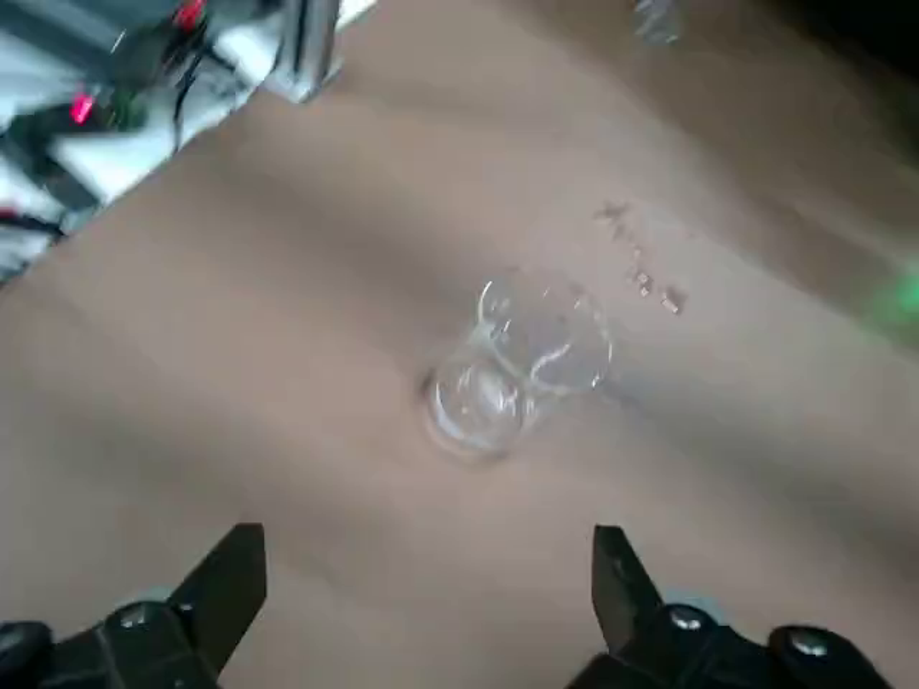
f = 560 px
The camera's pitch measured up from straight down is 37 degrees.
